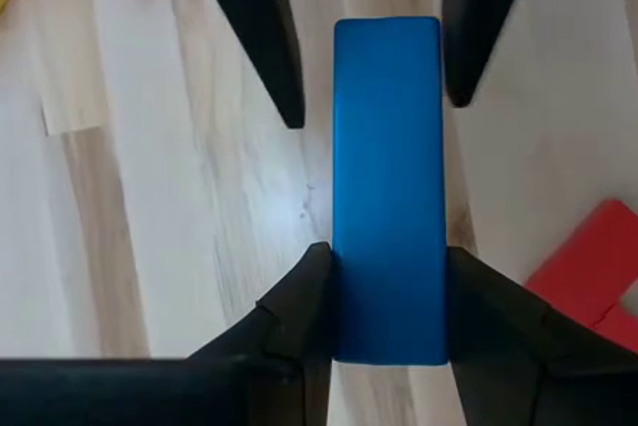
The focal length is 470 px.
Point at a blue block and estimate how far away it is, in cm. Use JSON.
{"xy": [390, 198], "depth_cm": 9.9}
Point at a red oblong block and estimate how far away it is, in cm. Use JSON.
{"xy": [621, 327], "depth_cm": 20.4}
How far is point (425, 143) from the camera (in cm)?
10.0
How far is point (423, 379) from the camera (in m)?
0.228
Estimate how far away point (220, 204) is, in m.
0.240
